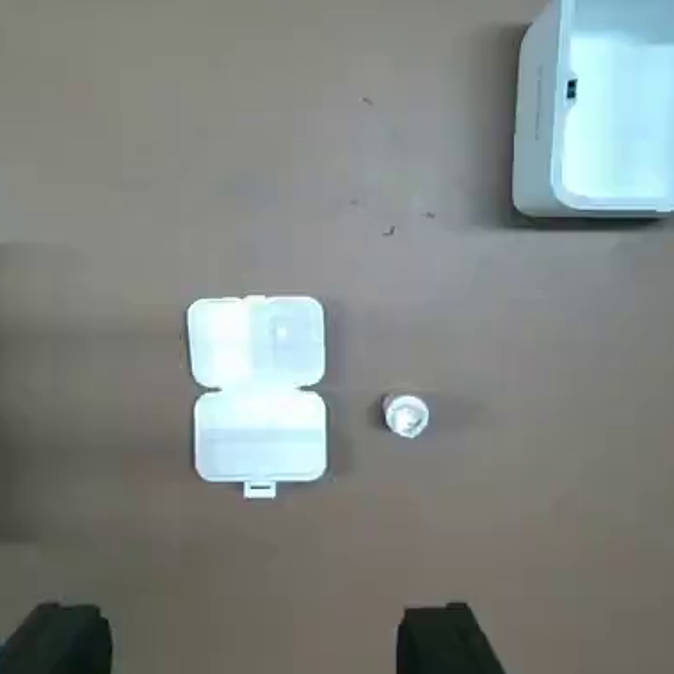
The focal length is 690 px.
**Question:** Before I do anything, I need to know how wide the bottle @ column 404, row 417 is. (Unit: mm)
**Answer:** 38 millimetres

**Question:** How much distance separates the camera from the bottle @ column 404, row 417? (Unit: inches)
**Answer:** 21.5 inches

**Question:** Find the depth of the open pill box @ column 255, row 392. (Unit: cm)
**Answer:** 57.7 centimetres

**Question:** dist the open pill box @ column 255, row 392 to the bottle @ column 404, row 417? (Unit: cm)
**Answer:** 12.6 centimetres

